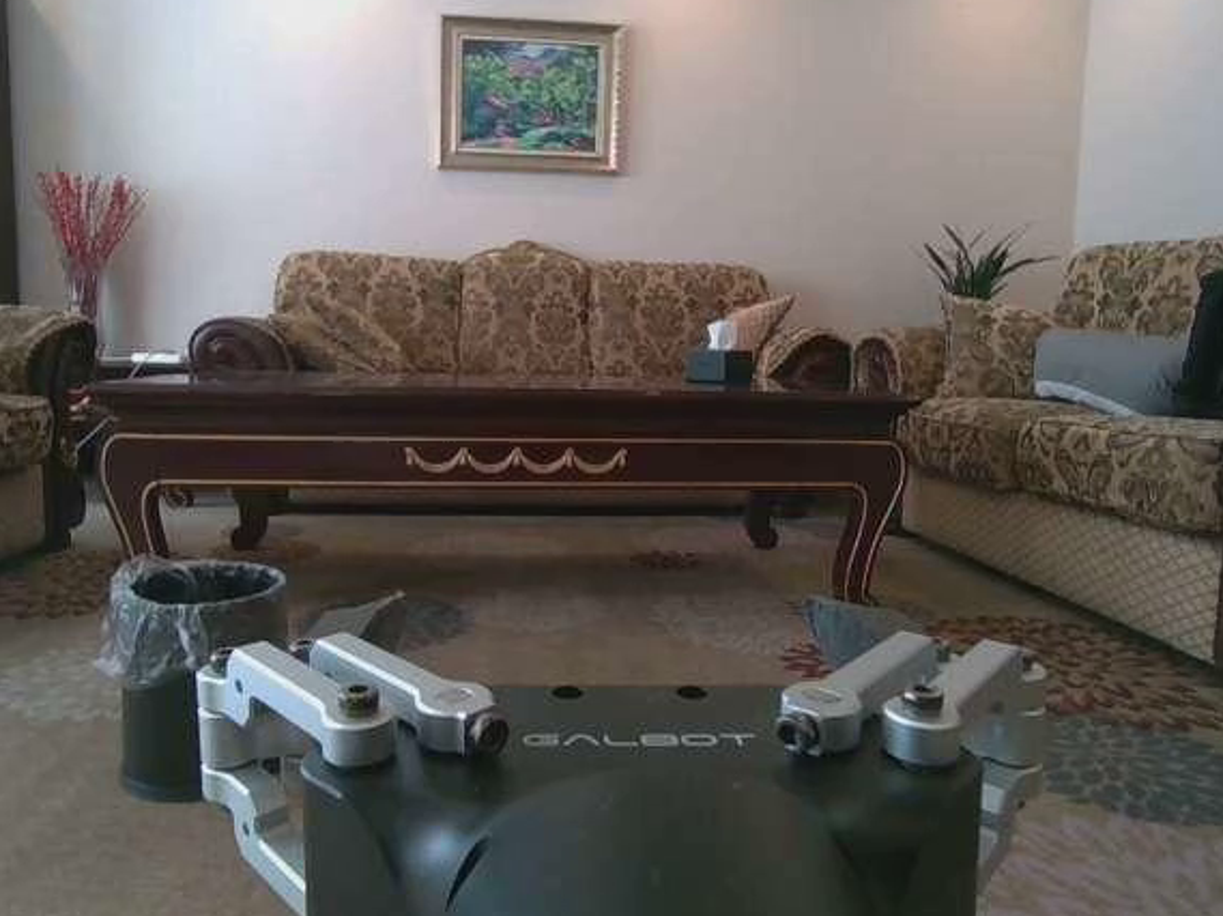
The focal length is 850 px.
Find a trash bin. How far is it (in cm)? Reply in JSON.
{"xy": [179, 611], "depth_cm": 104.8}
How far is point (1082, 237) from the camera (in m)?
3.811
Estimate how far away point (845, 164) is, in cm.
377.0
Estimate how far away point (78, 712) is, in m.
1.320
